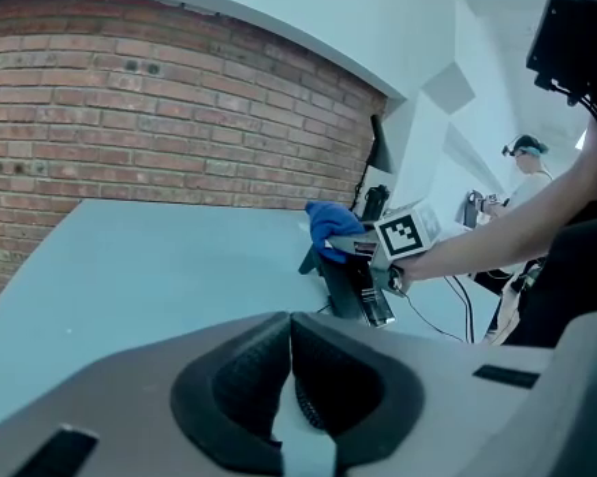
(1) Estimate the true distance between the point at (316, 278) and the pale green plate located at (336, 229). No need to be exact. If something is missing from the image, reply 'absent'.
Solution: absent
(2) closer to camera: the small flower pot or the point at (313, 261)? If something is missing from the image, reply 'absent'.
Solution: absent
